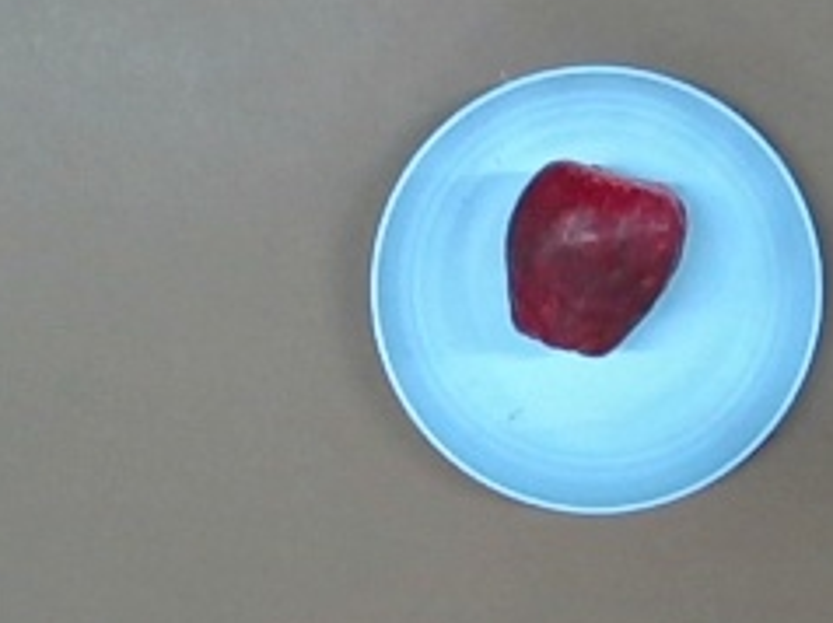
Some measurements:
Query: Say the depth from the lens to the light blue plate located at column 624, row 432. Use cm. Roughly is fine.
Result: 62 centimeters.
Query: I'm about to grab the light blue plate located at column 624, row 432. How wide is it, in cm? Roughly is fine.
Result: 20 centimeters.
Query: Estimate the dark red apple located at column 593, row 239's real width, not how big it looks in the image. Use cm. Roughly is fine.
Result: 7 centimeters.
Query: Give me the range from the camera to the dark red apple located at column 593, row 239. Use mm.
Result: 550 millimeters.
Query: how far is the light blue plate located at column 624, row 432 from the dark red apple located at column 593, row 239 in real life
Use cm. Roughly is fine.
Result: 11 centimeters.
